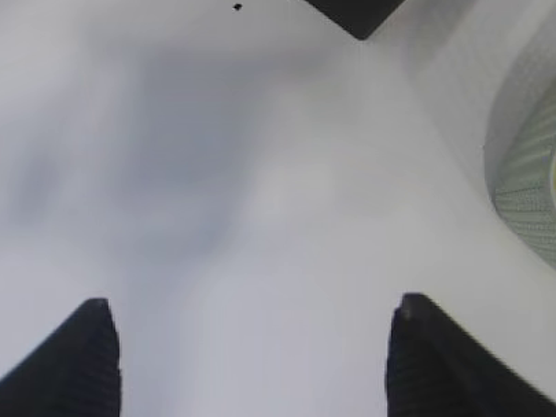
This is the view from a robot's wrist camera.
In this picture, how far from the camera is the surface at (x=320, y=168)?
~419 millimetres
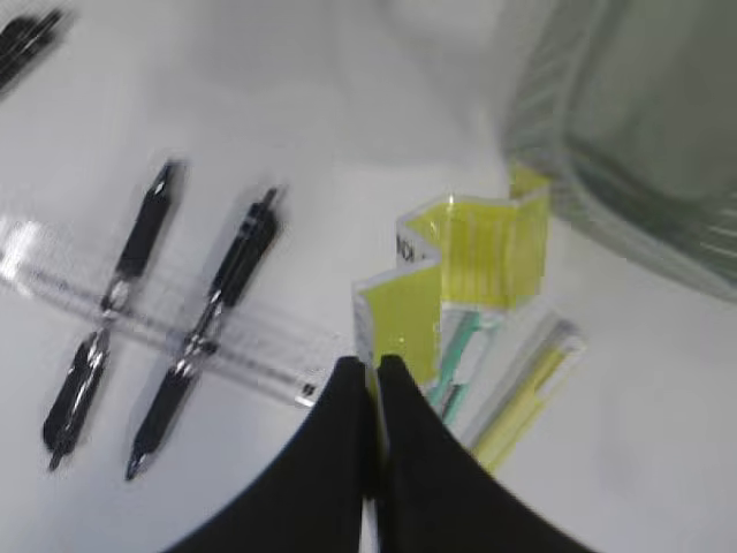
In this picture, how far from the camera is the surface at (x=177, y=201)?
~264 millimetres
